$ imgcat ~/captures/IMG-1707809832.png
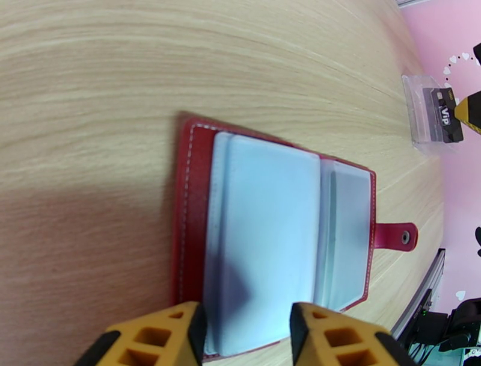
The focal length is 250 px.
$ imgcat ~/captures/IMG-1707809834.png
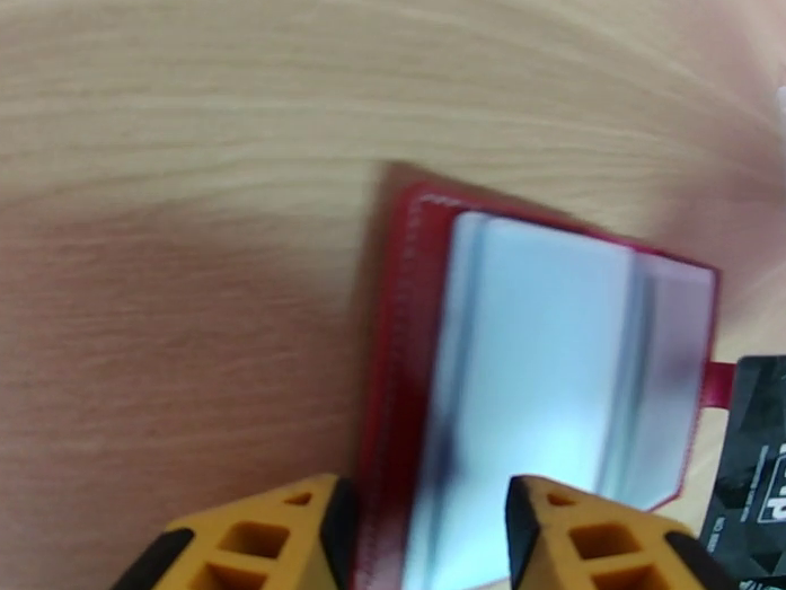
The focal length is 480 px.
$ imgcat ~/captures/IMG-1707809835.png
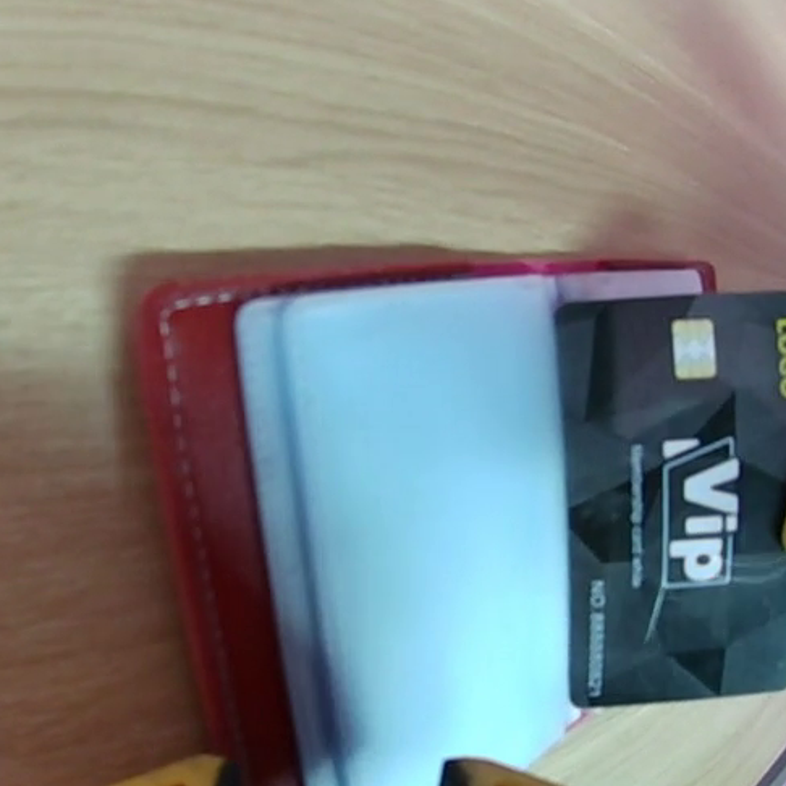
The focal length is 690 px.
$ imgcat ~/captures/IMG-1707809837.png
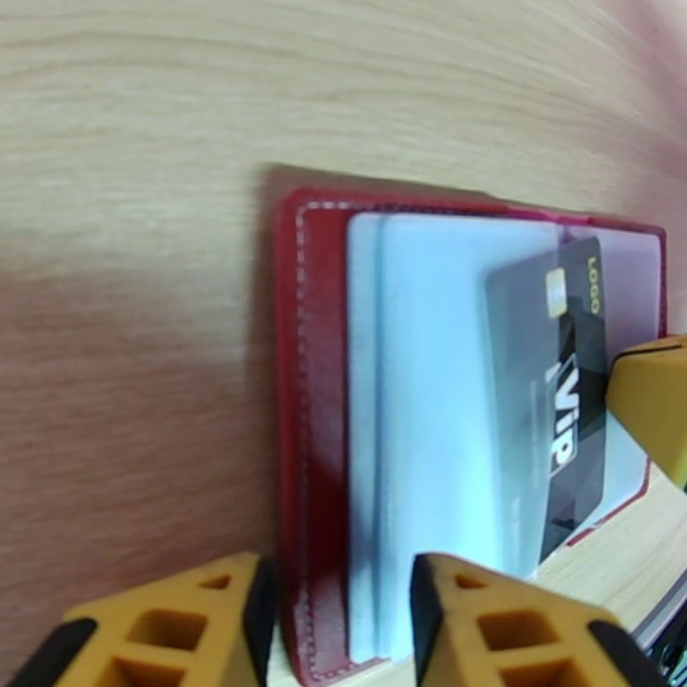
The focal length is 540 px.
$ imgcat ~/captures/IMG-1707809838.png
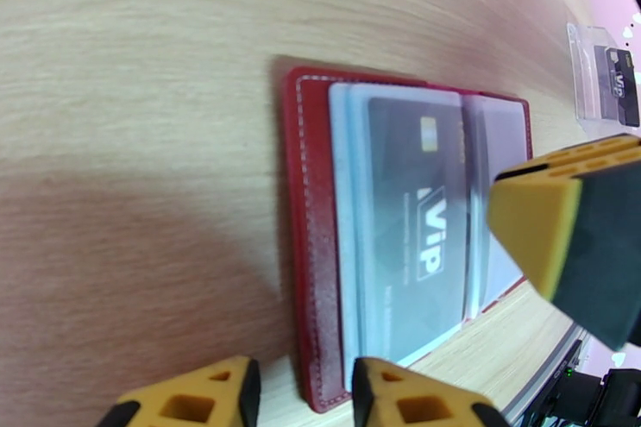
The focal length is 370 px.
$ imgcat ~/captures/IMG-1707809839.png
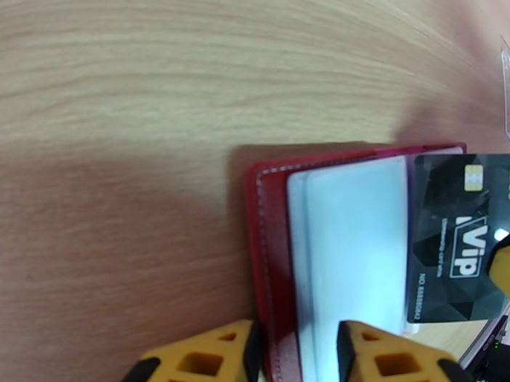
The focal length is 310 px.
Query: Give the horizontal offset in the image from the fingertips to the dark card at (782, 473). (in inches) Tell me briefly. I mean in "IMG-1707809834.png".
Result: 4.6 in right, more or less.
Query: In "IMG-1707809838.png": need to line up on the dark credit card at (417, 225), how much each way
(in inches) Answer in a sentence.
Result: Go 1.4 in right and 0.9 in up.
